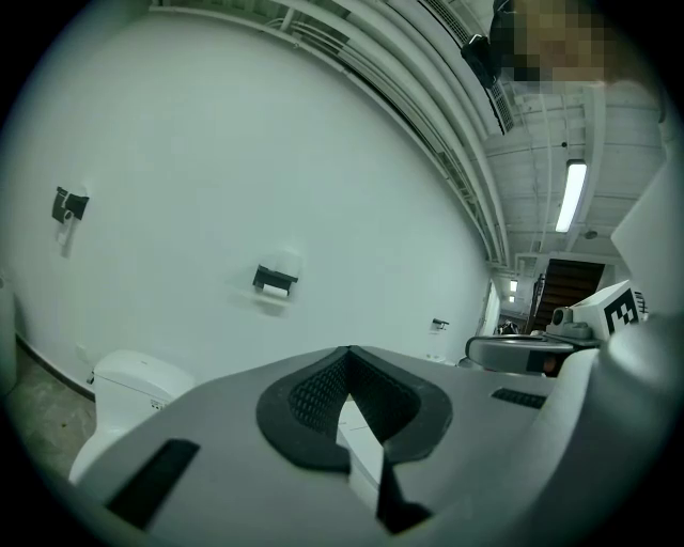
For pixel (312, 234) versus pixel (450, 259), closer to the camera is pixel (312, 234).
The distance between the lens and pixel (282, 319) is 732mm.
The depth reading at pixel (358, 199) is 889mm.
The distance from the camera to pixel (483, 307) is 3186mm.
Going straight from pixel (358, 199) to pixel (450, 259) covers 1393mm.
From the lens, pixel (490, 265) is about 2978mm away.
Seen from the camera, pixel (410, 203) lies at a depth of 1158mm.
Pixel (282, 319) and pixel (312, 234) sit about 439mm from each other.
